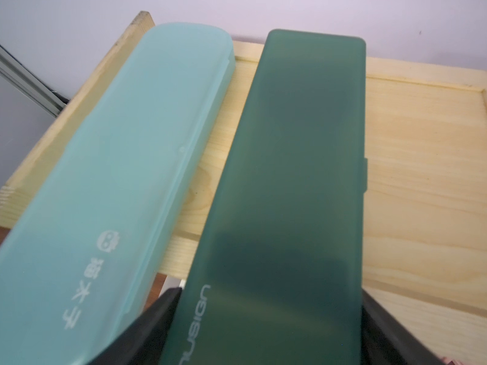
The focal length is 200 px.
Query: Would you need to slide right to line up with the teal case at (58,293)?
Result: No
